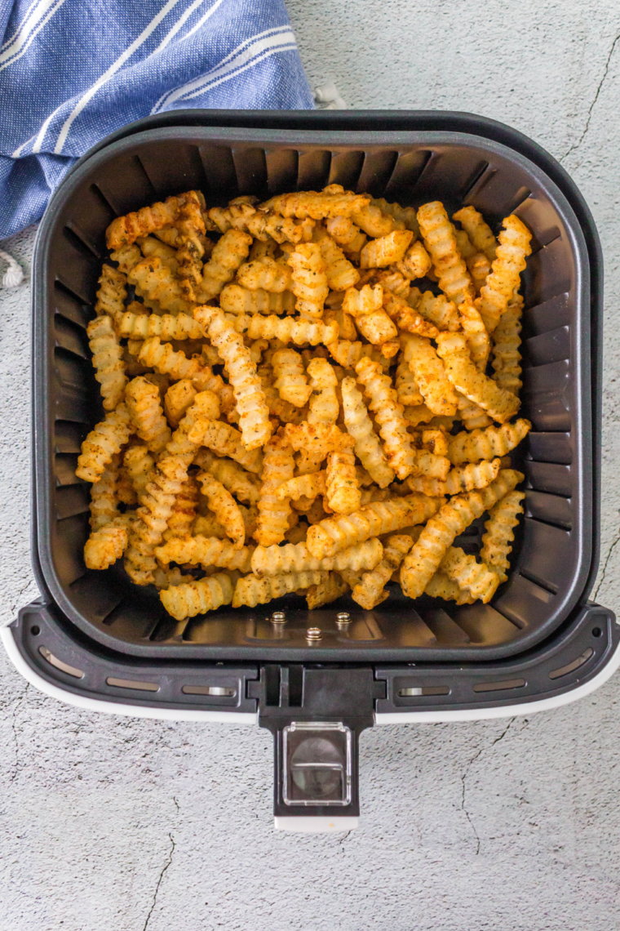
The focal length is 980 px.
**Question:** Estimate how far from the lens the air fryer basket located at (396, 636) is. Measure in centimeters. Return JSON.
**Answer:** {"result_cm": 43.3}

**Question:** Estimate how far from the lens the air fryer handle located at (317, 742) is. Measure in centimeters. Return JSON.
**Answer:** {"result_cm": 39.7}

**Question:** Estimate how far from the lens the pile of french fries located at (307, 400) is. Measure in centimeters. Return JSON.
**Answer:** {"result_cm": 45.5}

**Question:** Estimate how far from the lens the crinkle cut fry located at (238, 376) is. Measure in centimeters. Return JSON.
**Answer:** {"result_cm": 43.9}

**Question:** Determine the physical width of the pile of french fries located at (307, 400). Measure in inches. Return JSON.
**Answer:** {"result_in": 8.3}

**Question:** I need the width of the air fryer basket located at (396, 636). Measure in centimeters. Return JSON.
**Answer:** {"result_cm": 23.9}

